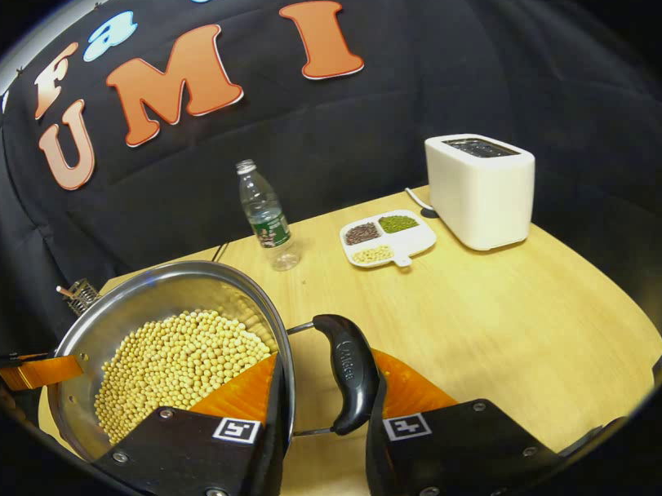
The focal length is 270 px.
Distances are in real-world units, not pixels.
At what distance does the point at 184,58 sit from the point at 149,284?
684 mm

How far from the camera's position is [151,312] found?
23.6 cm

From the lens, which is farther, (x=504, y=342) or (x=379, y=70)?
(x=379, y=70)

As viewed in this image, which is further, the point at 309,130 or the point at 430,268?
the point at 309,130

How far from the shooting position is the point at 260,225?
17.41 inches

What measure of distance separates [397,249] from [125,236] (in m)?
0.873

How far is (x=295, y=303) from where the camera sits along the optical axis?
0.407 metres

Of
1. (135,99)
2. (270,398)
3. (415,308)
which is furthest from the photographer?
(135,99)

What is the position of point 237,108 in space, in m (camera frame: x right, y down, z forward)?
(-0.243, -0.414, 0.566)

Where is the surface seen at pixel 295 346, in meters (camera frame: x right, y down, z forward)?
(-0.042, 0.140, 0.305)

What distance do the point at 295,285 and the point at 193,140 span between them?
1.736ft

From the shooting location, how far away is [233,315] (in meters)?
0.223

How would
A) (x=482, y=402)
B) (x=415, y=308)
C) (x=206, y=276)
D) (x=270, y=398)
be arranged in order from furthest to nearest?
(x=415, y=308)
(x=206, y=276)
(x=270, y=398)
(x=482, y=402)

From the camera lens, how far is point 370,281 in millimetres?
407

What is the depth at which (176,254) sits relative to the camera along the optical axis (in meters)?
0.763

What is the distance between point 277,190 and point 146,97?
519 millimetres

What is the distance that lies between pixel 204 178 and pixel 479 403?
0.768 m

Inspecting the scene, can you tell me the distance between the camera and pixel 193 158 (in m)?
0.615

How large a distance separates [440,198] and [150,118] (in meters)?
0.771

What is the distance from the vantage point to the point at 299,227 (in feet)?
2.152

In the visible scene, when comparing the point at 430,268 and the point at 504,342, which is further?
the point at 430,268

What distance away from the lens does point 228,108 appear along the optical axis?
0.558 metres

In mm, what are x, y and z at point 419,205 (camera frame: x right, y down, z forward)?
(206, -110, 572)
